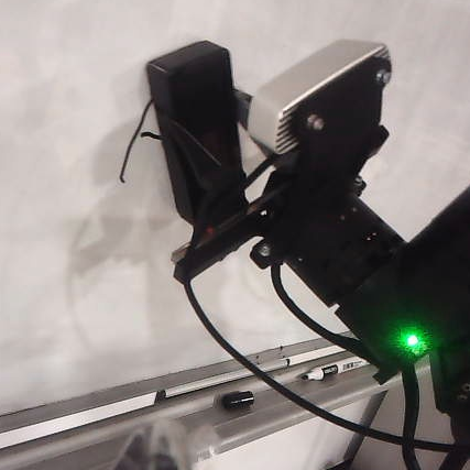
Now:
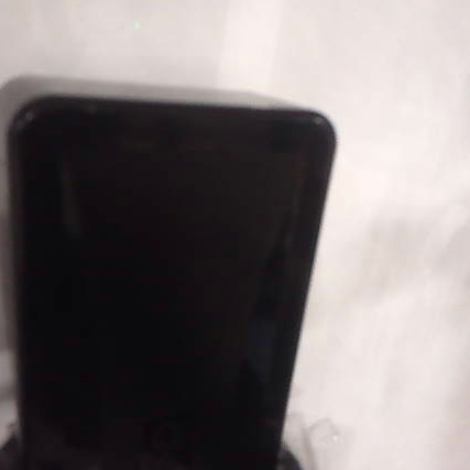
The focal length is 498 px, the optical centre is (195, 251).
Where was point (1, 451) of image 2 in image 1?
on the gripper
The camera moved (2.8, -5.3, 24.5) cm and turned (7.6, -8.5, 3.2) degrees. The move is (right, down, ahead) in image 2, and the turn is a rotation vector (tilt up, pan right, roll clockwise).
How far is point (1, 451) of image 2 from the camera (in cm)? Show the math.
Same point in image 1: it moves with the camera, so can't triangulate
Depth by eye ~ 8.6 cm
